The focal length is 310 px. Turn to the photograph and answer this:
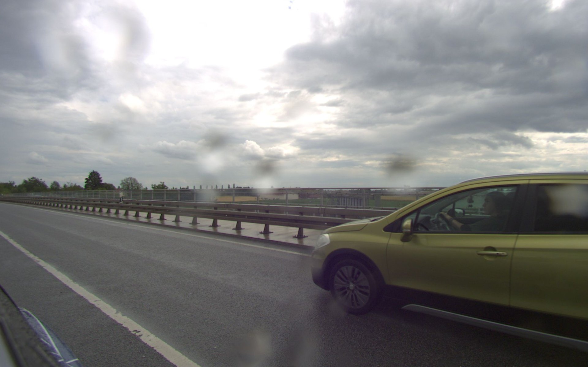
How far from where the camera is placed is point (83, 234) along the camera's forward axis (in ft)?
34.3

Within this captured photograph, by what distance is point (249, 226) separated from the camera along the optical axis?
10.9 m

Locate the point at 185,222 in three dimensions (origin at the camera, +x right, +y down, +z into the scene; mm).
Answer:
(-4229, 1578, 12447)

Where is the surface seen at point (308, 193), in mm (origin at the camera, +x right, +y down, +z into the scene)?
(743, 414, 12160)

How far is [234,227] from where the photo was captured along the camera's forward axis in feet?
34.3

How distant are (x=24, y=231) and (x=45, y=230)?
0.68 meters

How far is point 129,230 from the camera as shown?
10.9 metres

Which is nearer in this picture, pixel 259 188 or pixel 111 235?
pixel 111 235

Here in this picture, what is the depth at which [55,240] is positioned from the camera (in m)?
9.14

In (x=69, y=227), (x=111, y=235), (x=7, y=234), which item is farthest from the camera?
(x=69, y=227)

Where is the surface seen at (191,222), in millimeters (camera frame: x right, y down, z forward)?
(-3965, 1586, 12327)

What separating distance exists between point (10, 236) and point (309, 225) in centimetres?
972

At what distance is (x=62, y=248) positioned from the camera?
774 cm

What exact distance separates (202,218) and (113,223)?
544cm

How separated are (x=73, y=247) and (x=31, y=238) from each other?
9.82ft

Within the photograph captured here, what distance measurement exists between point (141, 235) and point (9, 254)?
10.6 ft

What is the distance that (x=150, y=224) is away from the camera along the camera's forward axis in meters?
12.3

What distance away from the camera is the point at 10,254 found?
23.1 feet

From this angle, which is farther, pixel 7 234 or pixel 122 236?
pixel 7 234

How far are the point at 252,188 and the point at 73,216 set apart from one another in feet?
37.2

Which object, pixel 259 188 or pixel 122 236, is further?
pixel 259 188

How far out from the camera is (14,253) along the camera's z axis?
7.16 m

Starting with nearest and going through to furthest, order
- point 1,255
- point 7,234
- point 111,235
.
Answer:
1. point 1,255
2. point 111,235
3. point 7,234
